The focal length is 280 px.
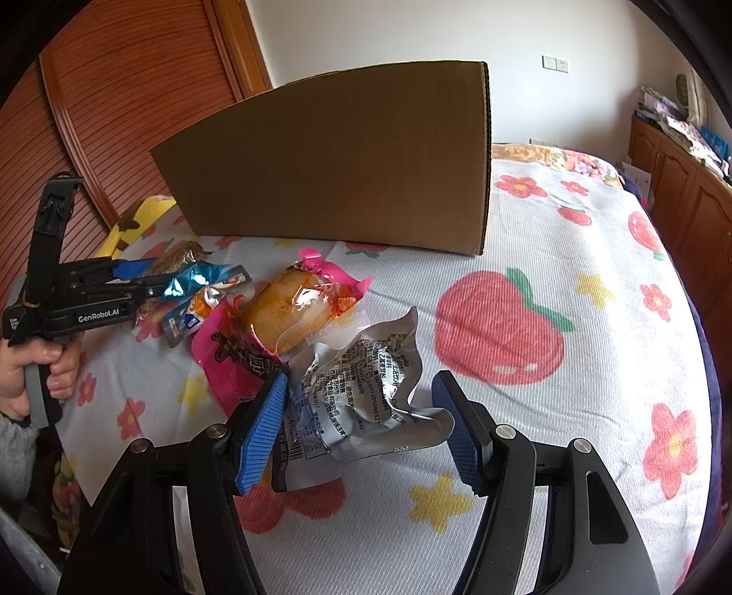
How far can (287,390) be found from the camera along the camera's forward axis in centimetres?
11.4

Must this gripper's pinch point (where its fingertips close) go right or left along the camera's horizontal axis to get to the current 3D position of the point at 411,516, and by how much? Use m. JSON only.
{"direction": "right", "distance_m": 0.020}

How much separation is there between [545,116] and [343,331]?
1.972 meters

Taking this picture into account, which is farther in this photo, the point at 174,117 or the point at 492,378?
the point at 174,117

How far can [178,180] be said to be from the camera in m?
0.222

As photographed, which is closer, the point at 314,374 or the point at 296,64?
the point at 314,374

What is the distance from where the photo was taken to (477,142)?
0.387ft

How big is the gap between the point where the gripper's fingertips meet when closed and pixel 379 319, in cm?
4.1

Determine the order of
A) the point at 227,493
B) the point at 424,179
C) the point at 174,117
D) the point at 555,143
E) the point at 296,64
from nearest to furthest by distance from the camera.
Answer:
the point at 227,493, the point at 424,179, the point at 174,117, the point at 555,143, the point at 296,64

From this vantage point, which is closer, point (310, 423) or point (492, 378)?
point (310, 423)

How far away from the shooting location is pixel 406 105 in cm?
11.6

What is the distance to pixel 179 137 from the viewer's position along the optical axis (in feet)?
0.576

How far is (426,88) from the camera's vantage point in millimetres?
105

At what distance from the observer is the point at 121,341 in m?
0.193

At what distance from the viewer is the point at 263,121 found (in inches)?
5.80

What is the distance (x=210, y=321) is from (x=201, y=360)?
0.086ft

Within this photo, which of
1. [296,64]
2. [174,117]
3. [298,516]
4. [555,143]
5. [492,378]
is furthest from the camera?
[296,64]

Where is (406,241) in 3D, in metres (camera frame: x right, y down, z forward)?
(0.033, -0.042, 0.190)

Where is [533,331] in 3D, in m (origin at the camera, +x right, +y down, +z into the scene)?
(0.095, 0.015, 0.131)

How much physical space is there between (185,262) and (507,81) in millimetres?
1912

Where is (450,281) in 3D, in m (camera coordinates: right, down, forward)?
(0.057, -0.013, 0.167)

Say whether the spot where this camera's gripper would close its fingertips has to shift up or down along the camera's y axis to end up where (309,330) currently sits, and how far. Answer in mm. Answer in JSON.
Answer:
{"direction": "up", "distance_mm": 22}

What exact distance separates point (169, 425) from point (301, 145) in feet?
0.630

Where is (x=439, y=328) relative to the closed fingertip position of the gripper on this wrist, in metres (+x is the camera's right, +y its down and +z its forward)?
(0.042, -0.023, 0.017)

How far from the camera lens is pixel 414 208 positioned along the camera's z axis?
6.53 inches

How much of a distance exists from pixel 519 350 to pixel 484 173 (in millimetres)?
95

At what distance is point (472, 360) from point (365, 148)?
0.422ft
